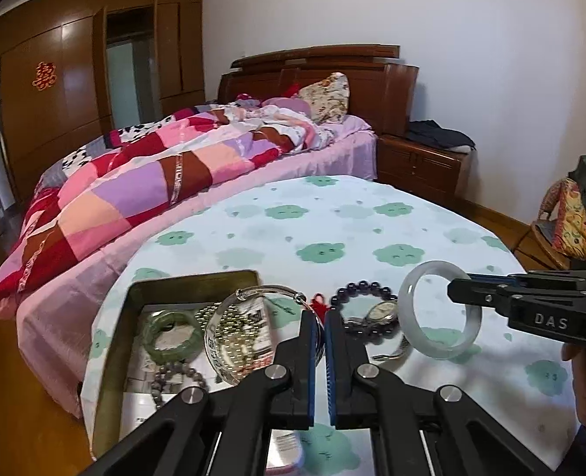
Seen from the camera, which is farther off, the spot at [373, 330] or the spot at [528, 214]?
Options: the spot at [373, 330] | the spot at [528, 214]
the spot at [528, 214]
What's the depth to the spot at [527, 214]?
Options: 46 cm | 125 cm | 207 cm | 76 cm
125 cm
How far does the spot at [283, 89] lie from the point of view of this shot?
Options: 122 cm | 309 cm | 194 cm | 491 cm
194 cm
Distance of the spot at [475, 264] from the lens?
Options: 60 cm | 16 cm | 31 cm
31 cm
